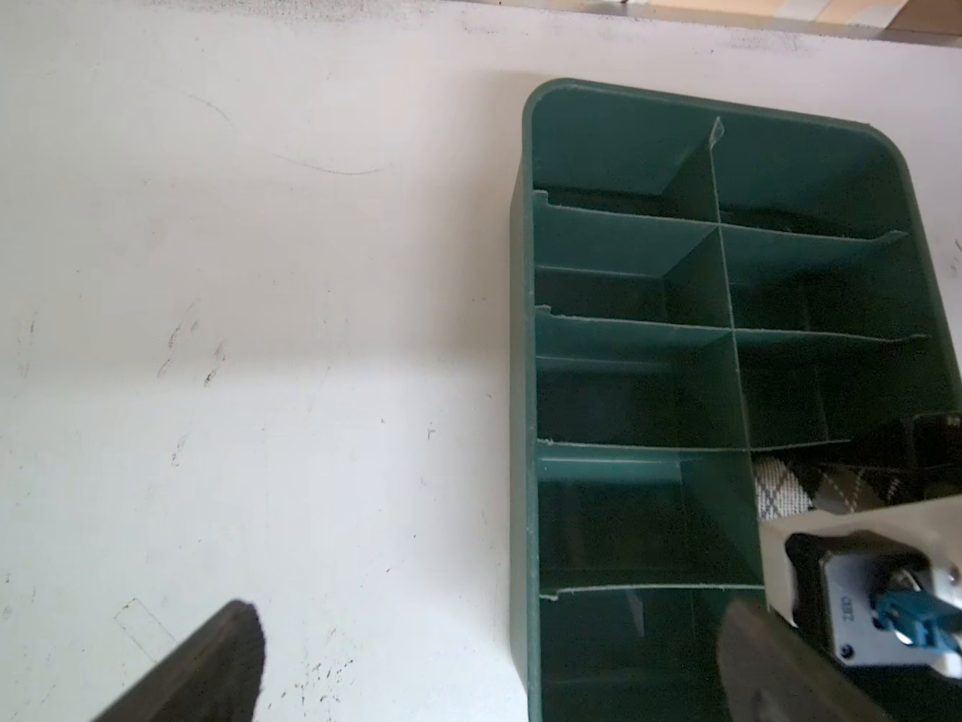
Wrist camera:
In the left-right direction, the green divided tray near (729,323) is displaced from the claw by 13 cm to the right.
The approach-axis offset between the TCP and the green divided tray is 18 cm.
